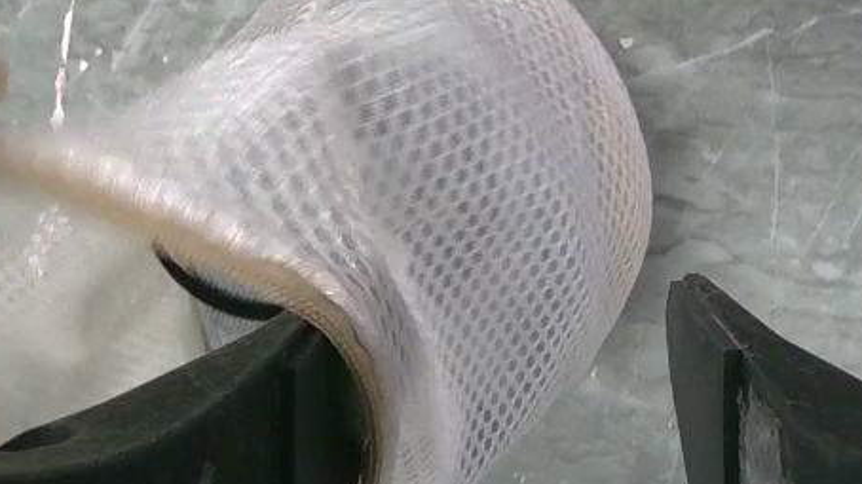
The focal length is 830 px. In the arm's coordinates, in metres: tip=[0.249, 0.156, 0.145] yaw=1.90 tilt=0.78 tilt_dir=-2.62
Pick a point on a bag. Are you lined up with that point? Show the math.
Bag: at (382, 173)
Going straight down, the gripper lands at: (557, 260)
Offset right in the image ≈ -0.025 m
Offset up in the image ≈ 0.022 m
Image right, in the arm's axes = (cos(yaw), sin(yaw)) = (cos(1.90), sin(1.90)) = (-0.323, 0.946)
Image up, in the arm's axes = (-sin(yaw), cos(yaw)) = (-0.946, -0.323)
Move = offset right × image right + offset up × image up = -0.025 × (-0.323, 0.946) + 0.022 × (-0.946, -0.323) = (-0.013, -0.031) m
Goal = tip + move = (0.249, 0.156) + (-0.013, -0.031) = (0.236, 0.125) m
Length of the move = √((-0.013)² + (-0.031)²) = 0.034 m
Lined up (within 0.02 m)? 0.034 ≥ 0.02, so no
